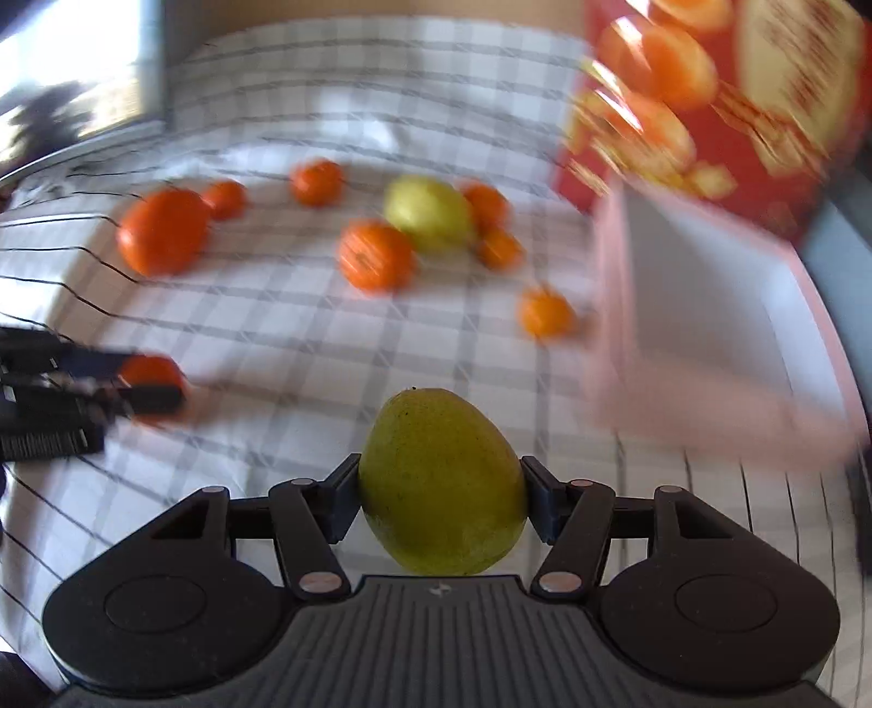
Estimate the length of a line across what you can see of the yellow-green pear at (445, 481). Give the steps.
Actual size ≈ 4.7 cm
Edge pixels: (358, 481), (524, 481)
Apparent size = 524 − 358 = 166 px
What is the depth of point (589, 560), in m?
0.061
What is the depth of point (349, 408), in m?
0.220
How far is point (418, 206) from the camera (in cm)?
25.6
